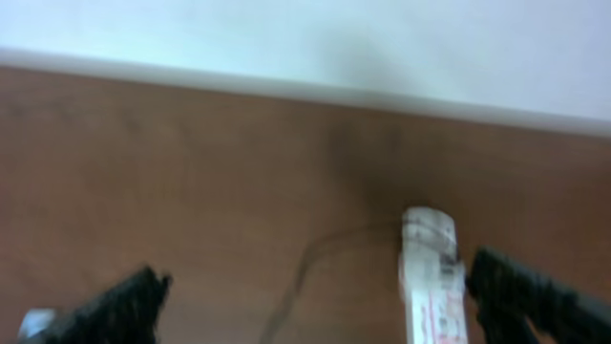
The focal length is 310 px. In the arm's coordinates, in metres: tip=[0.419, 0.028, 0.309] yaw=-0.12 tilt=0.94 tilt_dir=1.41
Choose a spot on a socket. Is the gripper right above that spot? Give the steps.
Socket: at (431, 281)
Going straight down, the gripper lands at: (289, 329)
Error right in the image ≈ 0.156 m
Error up in the image ≈ 0.047 m
Image right, in the arm's axes = (cos(yaw), sin(yaw)) = (cos(-0.12), sin(-0.12)) = (0.993, -0.120)
Image up, in the arm's axes = (-sin(yaw), cos(yaw)) = (0.120, 0.993)
Move = error right × image right + error up × image up = 0.156 × (0.993, -0.120) + 0.047 × (0.120, 0.993) = (0.161, 0.028) m
Target = tip + move = (0.419, 0.028) + (0.161, 0.028) = (0.580, 0.056) m
Distance to move = √(0.161² + 0.028²) = 0.163 m
Lined up (within 0.02 m)? 0.163 ≥ 0.02, so no
